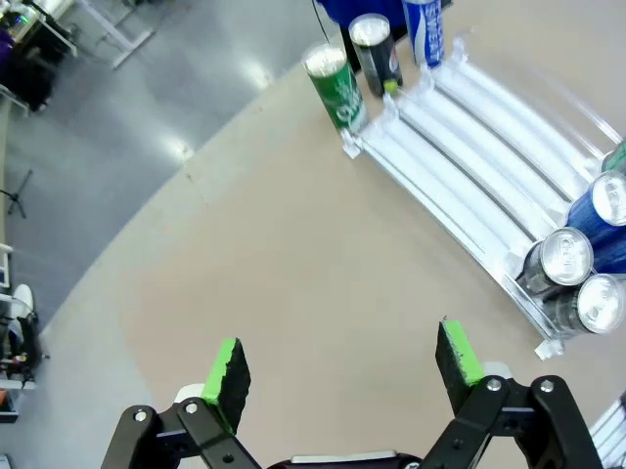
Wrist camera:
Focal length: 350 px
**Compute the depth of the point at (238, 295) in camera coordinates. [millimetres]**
In camera coordinates, the point at (238, 295) has a depth of 483 millimetres.

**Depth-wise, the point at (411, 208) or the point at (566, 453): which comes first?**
When the point at (411, 208) and the point at (566, 453) are compared by distance to the camera, the closer is the point at (566, 453).

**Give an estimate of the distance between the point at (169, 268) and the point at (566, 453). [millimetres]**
Between the point at (169, 268) and the point at (566, 453), the distance is 559 millimetres.

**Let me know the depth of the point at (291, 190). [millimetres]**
Relative to the camera, the point at (291, 190) sits at a depth of 496 millimetres.

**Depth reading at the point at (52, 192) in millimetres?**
The point at (52, 192) has a depth from the camera of 2215 millimetres.

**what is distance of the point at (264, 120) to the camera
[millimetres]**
The camera depth at the point at (264, 120) is 1705 millimetres.

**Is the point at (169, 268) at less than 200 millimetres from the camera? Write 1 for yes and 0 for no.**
0

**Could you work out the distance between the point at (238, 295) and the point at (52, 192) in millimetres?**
The distance of the point at (238, 295) from the point at (52, 192) is about 2620 millimetres.

